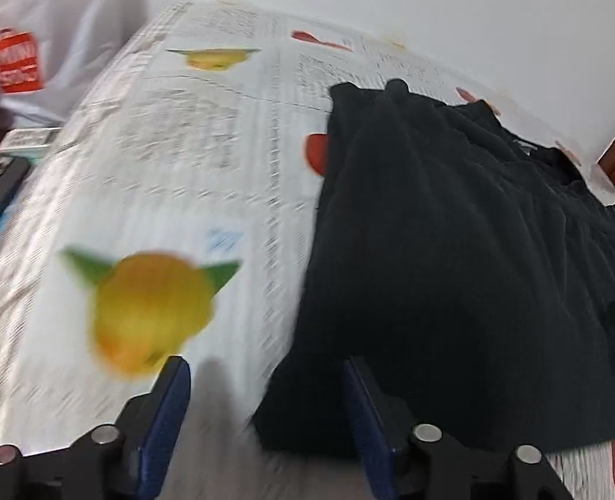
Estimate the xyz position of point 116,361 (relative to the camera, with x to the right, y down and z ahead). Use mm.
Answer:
(-73, 43, 121)

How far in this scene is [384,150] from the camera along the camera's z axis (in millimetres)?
217

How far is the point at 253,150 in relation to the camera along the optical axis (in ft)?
0.726

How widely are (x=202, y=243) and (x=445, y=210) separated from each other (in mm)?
142

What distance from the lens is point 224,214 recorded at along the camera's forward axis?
0.183m

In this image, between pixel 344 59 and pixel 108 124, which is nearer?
pixel 108 124

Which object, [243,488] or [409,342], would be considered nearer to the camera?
[243,488]

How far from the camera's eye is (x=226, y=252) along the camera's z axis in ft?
0.556

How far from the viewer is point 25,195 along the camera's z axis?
0.497ft

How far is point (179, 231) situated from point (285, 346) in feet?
0.247

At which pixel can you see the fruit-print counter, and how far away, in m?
(177, 194), 0.181 m

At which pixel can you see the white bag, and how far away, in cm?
[49,14], 27.8 cm

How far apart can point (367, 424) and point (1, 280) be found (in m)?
0.163

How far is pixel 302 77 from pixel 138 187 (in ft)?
0.669

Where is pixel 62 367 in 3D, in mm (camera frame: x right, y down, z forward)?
(-94, 45, 111)

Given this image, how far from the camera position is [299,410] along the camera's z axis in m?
0.128

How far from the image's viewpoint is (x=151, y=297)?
0.143m

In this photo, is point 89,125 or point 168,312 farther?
point 89,125

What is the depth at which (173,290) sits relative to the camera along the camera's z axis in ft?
0.488
